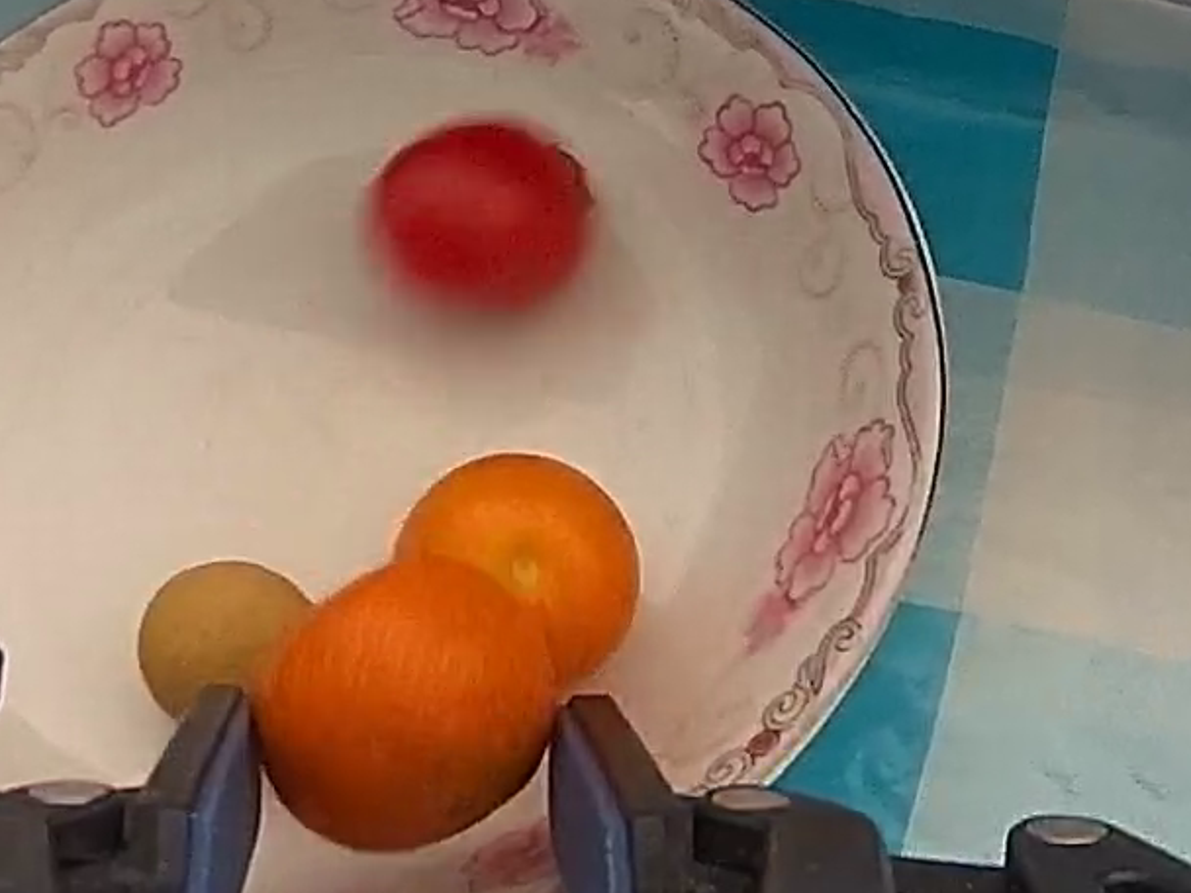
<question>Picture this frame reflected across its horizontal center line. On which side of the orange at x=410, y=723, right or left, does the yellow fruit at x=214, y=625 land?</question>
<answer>Left.</answer>
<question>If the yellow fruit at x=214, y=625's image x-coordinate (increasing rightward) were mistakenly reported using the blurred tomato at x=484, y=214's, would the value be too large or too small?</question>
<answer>Too large.</answer>
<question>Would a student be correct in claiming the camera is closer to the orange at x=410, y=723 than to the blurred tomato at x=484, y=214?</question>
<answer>Yes.</answer>
